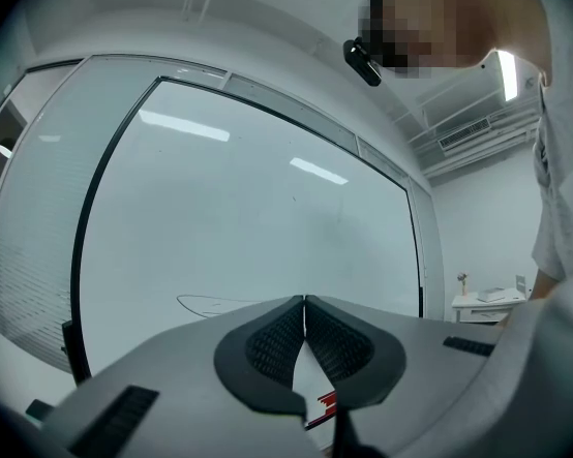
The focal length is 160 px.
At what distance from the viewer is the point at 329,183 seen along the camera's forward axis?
0.428m

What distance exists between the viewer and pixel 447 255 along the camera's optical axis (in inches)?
65.15

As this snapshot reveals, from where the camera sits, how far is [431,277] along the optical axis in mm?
1481

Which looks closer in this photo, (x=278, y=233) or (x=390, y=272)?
(x=278, y=233)

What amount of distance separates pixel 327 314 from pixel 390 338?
0.038 m

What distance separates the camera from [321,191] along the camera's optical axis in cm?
40.7

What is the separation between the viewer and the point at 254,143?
338 millimetres

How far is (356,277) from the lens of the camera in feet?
1.355

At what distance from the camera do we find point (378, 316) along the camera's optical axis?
7.0 cm

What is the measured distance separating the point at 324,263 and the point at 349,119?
4.668 ft

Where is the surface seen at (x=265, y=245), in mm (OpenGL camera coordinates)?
(-42, -33, -309)

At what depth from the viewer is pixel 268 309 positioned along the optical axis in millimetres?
88

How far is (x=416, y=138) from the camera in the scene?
5.771 feet

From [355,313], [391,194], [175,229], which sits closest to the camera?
[355,313]

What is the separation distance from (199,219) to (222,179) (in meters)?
0.091

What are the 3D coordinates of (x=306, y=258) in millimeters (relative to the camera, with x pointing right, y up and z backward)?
(45, -68, -348)

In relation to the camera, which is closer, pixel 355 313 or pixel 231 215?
pixel 355 313

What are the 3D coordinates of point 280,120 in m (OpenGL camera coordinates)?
(-0.022, 0.307, -0.389)

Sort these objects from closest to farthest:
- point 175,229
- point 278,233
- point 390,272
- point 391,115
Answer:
point 175,229
point 278,233
point 390,272
point 391,115

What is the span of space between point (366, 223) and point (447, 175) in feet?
9.299

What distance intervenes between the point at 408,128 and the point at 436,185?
3.591ft

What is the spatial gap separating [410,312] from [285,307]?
0.813 m

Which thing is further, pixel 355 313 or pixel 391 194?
pixel 391 194
